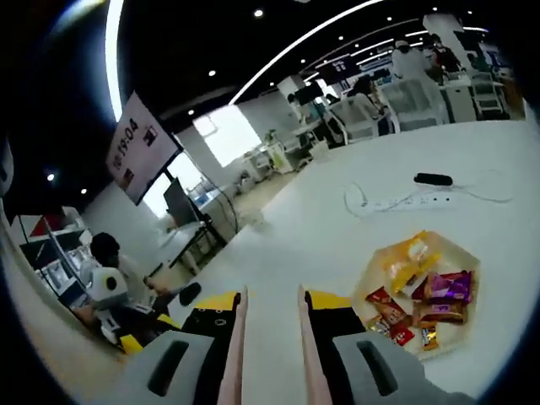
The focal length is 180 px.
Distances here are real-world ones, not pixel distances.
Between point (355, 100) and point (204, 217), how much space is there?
5.795ft

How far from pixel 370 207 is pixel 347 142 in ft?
5.844

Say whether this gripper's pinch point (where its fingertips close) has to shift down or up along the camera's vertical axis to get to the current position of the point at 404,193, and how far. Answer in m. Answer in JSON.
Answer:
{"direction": "up", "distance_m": 0.095}

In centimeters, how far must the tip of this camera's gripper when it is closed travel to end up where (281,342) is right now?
21.6

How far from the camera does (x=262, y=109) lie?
18.178 feet

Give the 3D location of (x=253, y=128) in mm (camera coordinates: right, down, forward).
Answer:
(-630, -2604, 5367)

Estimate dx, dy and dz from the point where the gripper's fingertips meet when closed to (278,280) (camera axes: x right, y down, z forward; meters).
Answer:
(0.001, 0.113, 0.268)

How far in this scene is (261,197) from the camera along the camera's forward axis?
372.6 cm

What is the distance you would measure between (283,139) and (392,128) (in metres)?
2.436

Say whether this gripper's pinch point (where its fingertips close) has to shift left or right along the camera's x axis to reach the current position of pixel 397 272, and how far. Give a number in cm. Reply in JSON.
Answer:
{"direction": "right", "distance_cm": 17.6}

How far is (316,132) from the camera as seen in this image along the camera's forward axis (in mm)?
3741

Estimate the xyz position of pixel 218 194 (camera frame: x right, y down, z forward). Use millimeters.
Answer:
(-717, -188, 2258)

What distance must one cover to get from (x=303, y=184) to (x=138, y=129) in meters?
0.782

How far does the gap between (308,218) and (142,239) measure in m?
4.391

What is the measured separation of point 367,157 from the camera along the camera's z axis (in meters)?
0.671

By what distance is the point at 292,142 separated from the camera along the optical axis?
3568 millimetres

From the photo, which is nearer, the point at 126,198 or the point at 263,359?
the point at 263,359

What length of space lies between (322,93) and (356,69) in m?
1.345

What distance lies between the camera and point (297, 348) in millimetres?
225

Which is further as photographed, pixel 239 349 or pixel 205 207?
pixel 205 207

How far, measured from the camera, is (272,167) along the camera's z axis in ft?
14.624

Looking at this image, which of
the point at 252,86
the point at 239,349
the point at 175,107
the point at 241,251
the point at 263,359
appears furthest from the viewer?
the point at 252,86

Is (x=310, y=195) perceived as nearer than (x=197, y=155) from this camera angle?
Yes

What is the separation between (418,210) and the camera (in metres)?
0.302

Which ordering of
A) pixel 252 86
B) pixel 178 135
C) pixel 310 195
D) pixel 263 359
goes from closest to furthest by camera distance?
pixel 263 359
pixel 310 195
pixel 178 135
pixel 252 86

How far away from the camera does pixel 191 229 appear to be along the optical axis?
80.6 cm

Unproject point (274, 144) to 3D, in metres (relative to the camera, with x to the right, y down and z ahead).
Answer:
(0.037, -1.424, 3.788)
